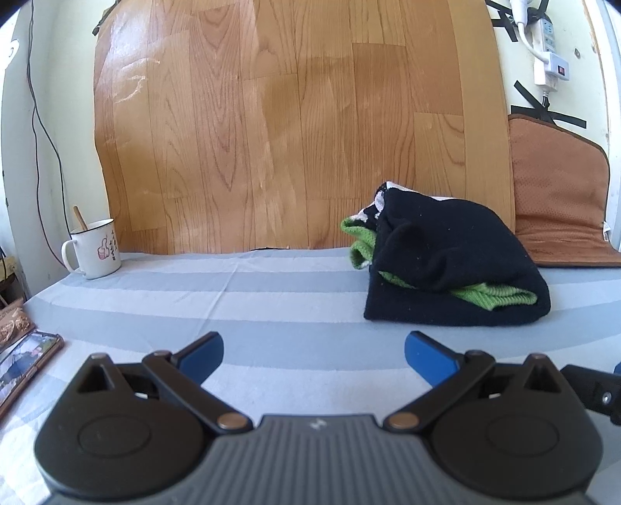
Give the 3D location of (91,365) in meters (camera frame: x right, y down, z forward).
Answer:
(-0.075, 0.033, 0.070)

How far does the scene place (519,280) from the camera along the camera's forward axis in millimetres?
208

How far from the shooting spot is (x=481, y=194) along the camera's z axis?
16.29 inches

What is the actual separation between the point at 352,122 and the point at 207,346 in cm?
39.5

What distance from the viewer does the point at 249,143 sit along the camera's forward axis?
16.52 inches

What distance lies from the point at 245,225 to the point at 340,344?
1.010 ft

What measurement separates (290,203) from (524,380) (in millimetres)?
424

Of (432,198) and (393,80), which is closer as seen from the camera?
(432,198)

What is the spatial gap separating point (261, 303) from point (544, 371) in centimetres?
26.2

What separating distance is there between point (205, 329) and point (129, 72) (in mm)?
482

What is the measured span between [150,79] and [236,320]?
442 millimetres

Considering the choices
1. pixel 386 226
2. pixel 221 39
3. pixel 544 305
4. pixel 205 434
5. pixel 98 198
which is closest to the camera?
pixel 205 434

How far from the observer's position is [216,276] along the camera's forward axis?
14.49 inches

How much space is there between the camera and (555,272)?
0.31m

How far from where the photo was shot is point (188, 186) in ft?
1.48

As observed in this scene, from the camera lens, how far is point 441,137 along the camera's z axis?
0.40 meters

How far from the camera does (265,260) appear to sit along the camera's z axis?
0.42 metres

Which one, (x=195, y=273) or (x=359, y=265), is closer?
(x=359, y=265)

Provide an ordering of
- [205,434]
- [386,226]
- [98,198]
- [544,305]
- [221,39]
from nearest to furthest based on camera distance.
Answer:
1. [205,434]
2. [544,305]
3. [386,226]
4. [221,39]
5. [98,198]

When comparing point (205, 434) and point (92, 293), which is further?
point (92, 293)

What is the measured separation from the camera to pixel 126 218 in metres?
0.47

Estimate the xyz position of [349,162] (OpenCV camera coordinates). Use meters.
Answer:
(0.049, -0.160, 0.426)

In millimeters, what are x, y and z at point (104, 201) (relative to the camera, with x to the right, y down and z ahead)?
(-433, -131, 459)
